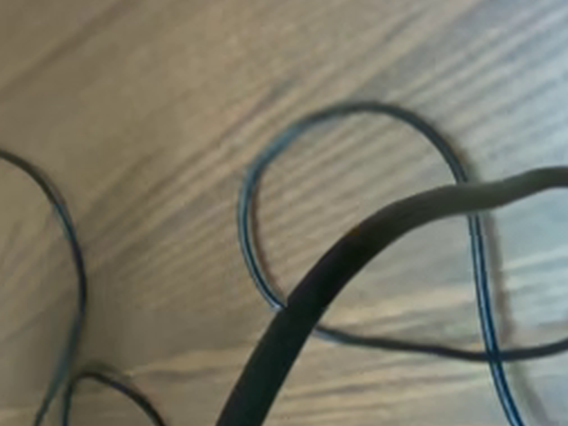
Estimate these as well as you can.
The nearer to the camera, of point (535,196) and point (205,193), is point (535,196).
Between point (537,12) and point (205,393), the nearer to the camera turns out to be point (537,12).
The picture puts point (454,88) at a depth of 336 mm.
Along the camera's viewing axis, point (420,153) is 345 mm out.
Relative to the camera, point (402,294) sits at a depth of 353 mm.
Going straight from point (537,12) to point (420,153) covers 74 mm.
From point (205,393) to point (205,193) it is 117 mm.
